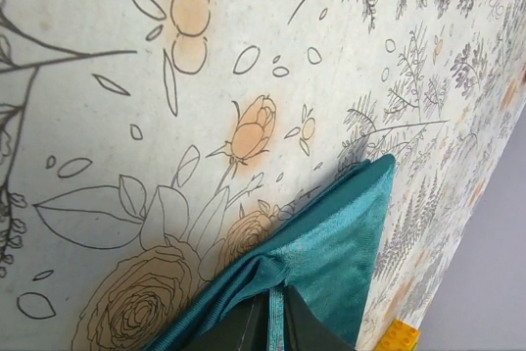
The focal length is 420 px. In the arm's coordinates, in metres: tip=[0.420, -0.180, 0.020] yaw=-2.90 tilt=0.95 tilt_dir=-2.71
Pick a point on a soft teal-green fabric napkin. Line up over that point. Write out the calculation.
Soft teal-green fabric napkin: pixel (317, 253)
Where the gripper would land: (254, 279)
Gap right in the picture: about 0.028 m
Gap up in the picture: about -0.004 m
Picture right, in the arm's axes = (cos(yaw), sin(yaw)) = (cos(-2.90), sin(-2.90)) = (-0.971, -0.239)
Picture up, in the arm's axes = (-sin(yaw), cos(yaw)) = (0.239, -0.971)
Move = gap right * picture right + gap up * picture up = 0.028 * (-0.971, -0.239) + (-0.004) * (0.239, -0.971) = (-0.028, -0.003) m
Goal = tip + move = (0.420, -0.180) + (-0.028, -0.003) = (0.392, -0.183) m
Distance to move = sqrt((-0.028)^2 + (-0.003)^2) = 0.028 m
Lined up already (within 0.02 m)? 0.028 >= 0.02, so no
